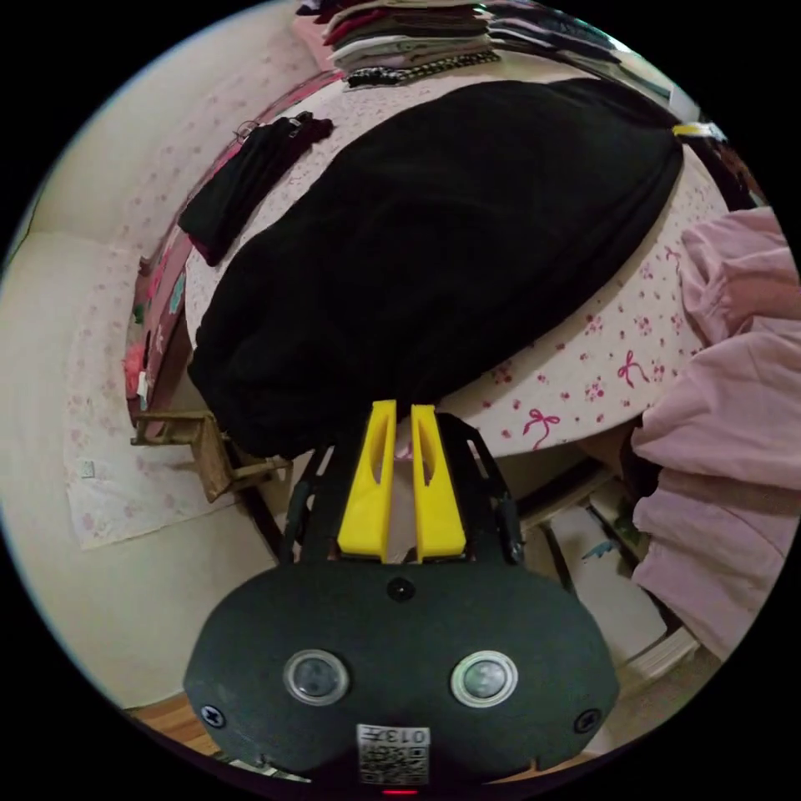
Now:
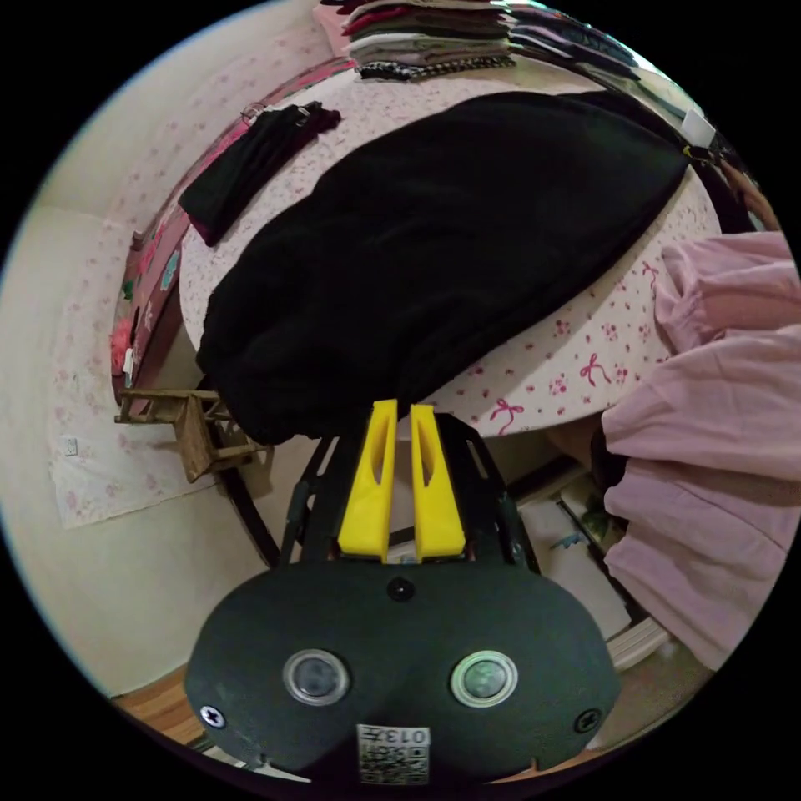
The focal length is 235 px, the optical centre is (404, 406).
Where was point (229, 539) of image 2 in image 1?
[251, 557]
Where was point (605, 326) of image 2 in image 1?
[637, 319]
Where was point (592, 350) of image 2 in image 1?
[628, 347]
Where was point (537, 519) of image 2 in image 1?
[567, 527]
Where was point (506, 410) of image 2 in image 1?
[540, 422]
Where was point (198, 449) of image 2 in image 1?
[215, 469]
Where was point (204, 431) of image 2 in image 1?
[221, 451]
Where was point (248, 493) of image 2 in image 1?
[268, 511]
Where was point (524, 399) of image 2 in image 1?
[559, 407]
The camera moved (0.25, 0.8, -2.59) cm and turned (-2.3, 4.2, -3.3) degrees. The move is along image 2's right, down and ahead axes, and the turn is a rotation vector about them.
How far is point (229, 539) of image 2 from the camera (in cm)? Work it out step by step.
Same point in image 1: (251, 557)
Lens distortion: too large to triangulate
Depth by eye ~ 121.6 cm
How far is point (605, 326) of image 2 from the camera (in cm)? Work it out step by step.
Same point in image 1: (637, 319)
Lens distortion: too large to triangulate
Depth by eye ~ 17.7 cm
